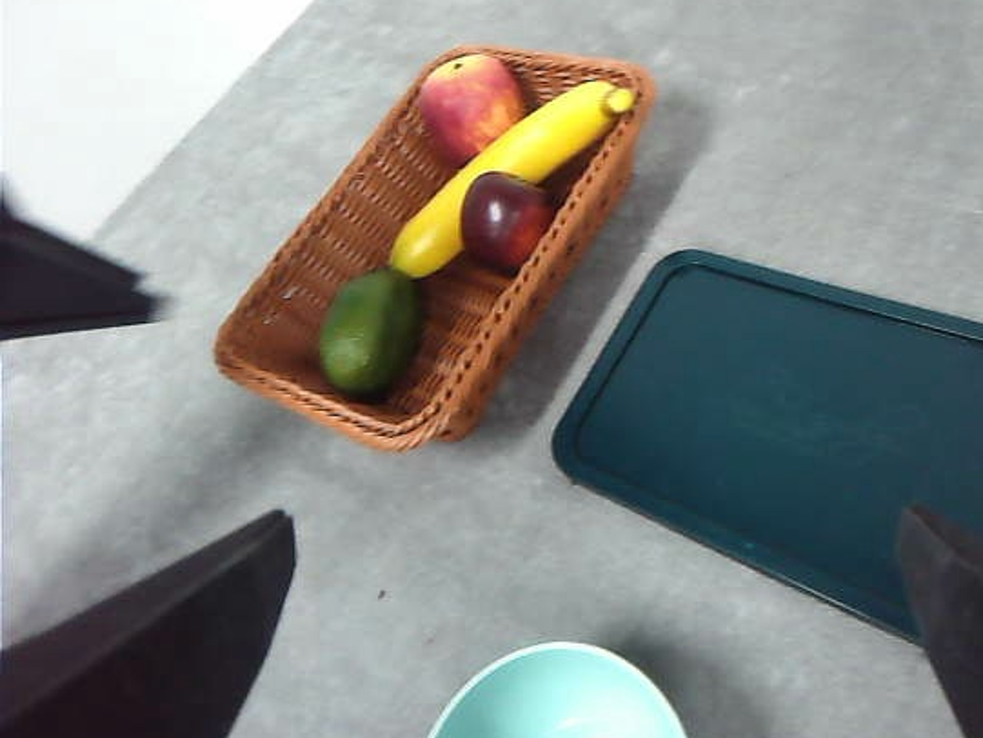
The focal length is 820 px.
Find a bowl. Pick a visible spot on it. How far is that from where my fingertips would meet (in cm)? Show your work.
Where the fingertips would meet: at (602, 534), depth ≈ 12.3 cm
Bowl: at (555, 715), depth ≈ 37.7 cm
Forward = object depth - fingertip depth = 37.7 - 12.3 = 25.4 cm
Right of the fingertips ≈ -2.0 cm
Down from the fingertips ≈ 14.3 cm
Straight-line distance = √(forward² + right² + down²) = √(25.4² + (-2.0)² + 14.3²) = 29.2 cm
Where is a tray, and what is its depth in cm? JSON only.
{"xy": [856, 433], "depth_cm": 41.3}
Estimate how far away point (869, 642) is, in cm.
36.4
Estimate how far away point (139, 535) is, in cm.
53.4
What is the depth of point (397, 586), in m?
0.454
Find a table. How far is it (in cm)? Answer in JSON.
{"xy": [871, 120], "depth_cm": 52.4}
